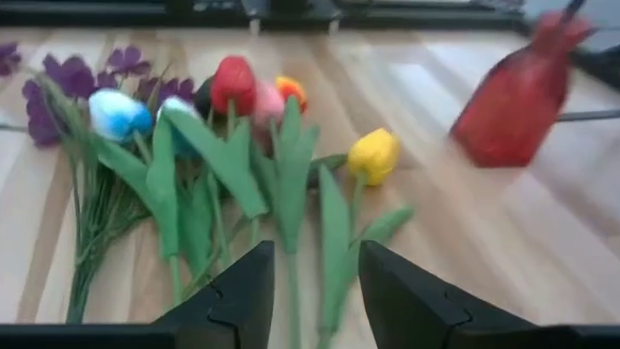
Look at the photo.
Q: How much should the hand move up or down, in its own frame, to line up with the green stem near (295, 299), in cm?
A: down 6.5
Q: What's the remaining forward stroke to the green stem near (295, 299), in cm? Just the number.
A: 6.1
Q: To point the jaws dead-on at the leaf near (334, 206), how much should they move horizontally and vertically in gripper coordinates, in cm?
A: right 2.1, down 3.0
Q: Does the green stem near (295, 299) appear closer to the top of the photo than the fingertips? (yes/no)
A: no
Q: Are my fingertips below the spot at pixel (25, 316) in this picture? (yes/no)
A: no
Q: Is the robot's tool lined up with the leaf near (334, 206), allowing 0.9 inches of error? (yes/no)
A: no
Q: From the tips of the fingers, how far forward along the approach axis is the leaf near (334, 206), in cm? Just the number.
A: 10.8
